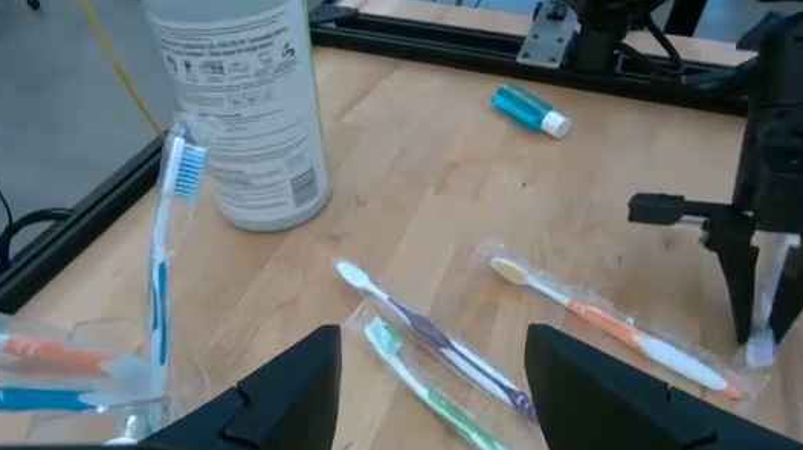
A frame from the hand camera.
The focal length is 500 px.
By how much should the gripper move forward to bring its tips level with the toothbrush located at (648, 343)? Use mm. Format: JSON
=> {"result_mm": 202}
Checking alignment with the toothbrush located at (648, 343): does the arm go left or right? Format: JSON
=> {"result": "right"}
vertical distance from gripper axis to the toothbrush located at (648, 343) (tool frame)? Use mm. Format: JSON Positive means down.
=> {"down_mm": 118}
